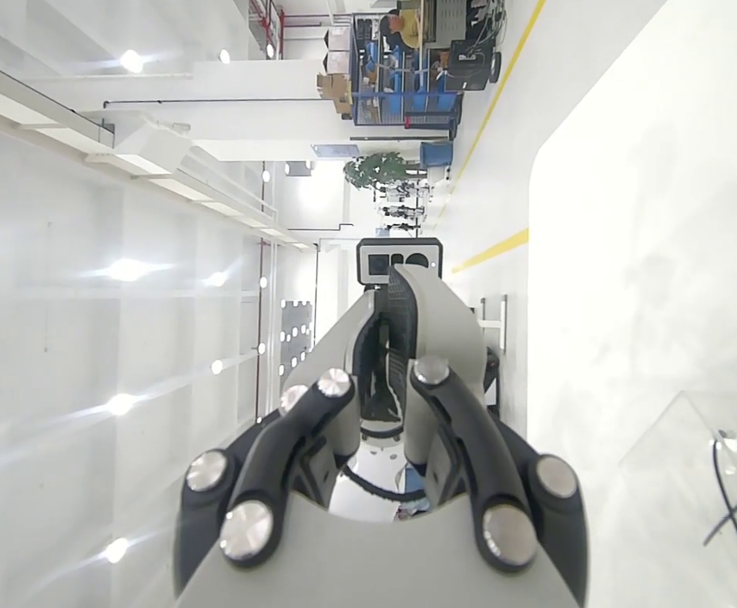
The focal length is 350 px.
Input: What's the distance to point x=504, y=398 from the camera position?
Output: 2.696 meters
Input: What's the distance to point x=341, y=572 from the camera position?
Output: 0.058 meters
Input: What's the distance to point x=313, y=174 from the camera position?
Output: 7.083 meters
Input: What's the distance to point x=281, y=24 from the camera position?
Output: 6.010 meters
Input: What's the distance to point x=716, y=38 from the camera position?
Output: 0.211 meters
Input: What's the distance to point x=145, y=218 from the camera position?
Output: 4.846 meters
